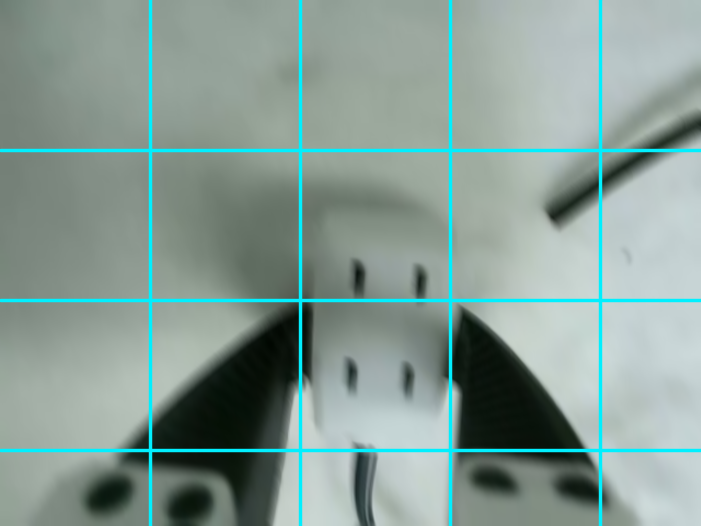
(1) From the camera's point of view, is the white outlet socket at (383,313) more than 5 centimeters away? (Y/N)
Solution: Y
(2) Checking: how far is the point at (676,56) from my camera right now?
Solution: 10.4 centimeters
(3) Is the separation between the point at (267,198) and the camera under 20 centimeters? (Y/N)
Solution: Y
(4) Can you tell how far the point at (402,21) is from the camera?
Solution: 10.0 centimeters
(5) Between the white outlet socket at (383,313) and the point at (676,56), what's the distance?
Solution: 8.2 centimeters
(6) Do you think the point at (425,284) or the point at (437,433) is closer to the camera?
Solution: the point at (425,284)
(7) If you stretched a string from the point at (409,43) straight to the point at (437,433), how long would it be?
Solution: 9.9 centimeters
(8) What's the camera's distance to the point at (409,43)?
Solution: 10.1 centimeters
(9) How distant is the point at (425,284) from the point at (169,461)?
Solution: 5.7 centimeters
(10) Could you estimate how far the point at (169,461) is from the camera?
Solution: 8.2 centimeters
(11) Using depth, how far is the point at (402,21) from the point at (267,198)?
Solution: 4.6 centimeters
